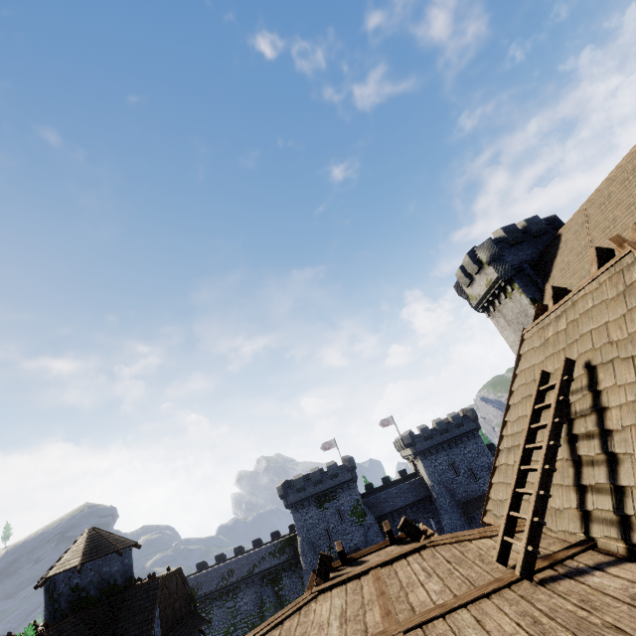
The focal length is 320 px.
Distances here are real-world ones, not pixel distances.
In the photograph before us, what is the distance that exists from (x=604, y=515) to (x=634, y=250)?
3387 mm

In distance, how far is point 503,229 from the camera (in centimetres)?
2680

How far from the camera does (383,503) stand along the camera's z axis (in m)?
46.8

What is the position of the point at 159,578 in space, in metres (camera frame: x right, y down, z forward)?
(-11.39, 18.74, 22.84)

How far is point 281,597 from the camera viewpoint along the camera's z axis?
43250mm

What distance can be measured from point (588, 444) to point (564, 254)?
77.2 ft

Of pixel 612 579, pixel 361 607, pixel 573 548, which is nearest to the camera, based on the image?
pixel 612 579

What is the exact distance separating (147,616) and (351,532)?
28758mm

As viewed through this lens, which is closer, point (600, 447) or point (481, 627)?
point (481, 627)

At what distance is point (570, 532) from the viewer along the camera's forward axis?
4.44 metres

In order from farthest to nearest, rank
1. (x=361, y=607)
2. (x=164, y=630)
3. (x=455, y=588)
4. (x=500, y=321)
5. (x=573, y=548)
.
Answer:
(x=500, y=321)
(x=164, y=630)
(x=361, y=607)
(x=455, y=588)
(x=573, y=548)

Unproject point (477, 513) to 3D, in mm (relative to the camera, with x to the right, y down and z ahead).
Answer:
(21567, 26405, 43000)

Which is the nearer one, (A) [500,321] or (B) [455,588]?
(B) [455,588]

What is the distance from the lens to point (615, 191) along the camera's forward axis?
18.4 m

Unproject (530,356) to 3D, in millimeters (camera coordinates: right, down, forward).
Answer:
(4321, 779, 6477)

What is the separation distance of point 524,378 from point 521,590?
3.91 meters

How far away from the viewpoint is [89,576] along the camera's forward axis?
22531 millimetres

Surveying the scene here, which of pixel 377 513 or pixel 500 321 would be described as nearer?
pixel 500 321

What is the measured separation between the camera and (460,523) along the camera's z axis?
4200 cm

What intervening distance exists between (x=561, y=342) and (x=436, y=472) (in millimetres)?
47311

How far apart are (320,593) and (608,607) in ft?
16.8

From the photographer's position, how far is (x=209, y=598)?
4388 cm

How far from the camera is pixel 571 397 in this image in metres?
4.94
